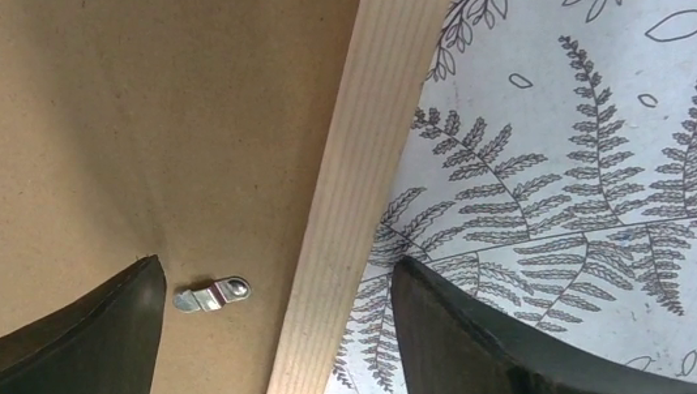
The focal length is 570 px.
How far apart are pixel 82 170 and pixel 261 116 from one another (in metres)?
0.05

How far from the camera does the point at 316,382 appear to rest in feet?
0.56

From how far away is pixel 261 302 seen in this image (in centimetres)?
15.7

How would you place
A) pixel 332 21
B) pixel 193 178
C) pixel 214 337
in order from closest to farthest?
pixel 332 21, pixel 193 178, pixel 214 337

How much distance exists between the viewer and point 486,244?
14.7cm

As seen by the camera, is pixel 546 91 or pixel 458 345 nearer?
pixel 458 345

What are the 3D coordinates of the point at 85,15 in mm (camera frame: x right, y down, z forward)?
(-59, -41, 121)

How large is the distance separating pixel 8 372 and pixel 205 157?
75 millimetres

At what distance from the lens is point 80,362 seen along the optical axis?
83 mm

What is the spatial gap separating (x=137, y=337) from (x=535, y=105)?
0.10 m

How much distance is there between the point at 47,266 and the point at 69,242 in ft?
0.05

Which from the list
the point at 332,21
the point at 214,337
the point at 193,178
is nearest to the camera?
the point at 332,21

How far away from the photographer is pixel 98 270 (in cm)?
15.8

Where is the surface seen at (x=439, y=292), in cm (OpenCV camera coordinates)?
(1.8, 1.9, 11.5)

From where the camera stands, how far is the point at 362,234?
0.14 meters

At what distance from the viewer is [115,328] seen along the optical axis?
10.0 cm

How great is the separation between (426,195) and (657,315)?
0.07 m

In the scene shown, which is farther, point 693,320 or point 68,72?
point 693,320

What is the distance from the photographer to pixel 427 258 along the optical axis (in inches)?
5.95

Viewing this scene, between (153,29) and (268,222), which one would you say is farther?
(268,222)

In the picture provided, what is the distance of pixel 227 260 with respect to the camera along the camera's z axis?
0.494ft

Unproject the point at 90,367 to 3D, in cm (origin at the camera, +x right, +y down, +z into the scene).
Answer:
(-4.2, 2.8, 8.7)

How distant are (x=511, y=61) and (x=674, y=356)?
0.304 ft
